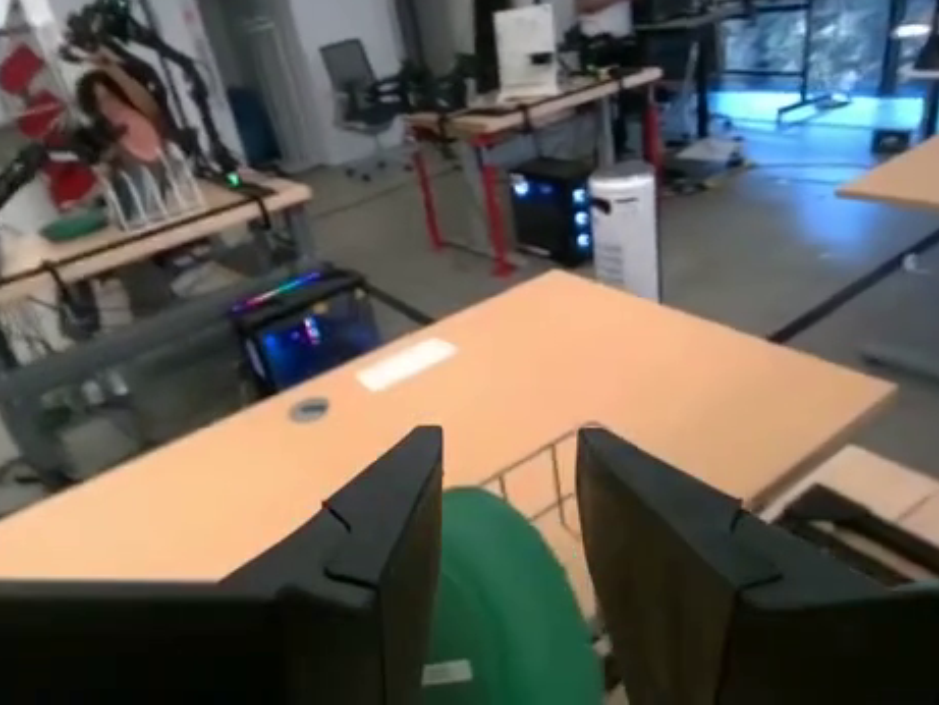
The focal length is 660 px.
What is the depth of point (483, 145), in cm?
322.6
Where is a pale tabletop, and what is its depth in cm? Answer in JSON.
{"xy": [463, 408], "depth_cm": 105.5}
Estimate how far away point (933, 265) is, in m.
2.69
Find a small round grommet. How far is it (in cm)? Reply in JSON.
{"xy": [310, 408], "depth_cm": 115.1}
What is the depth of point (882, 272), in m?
2.72
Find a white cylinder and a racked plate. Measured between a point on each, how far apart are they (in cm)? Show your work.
White cylinder: pixel (624, 225), depth ≈ 155.4 cm
Racked plate: pixel (493, 604), depth ≈ 41.0 cm
Gap in the image plane ≈ 58.7 cm
Depth gap = 155.4 − 41.0 = 114.4 cm
Total distance = √(gap in the image plane² + depth gap²) = √(58.7² + 114.4²) = 128.6 cm
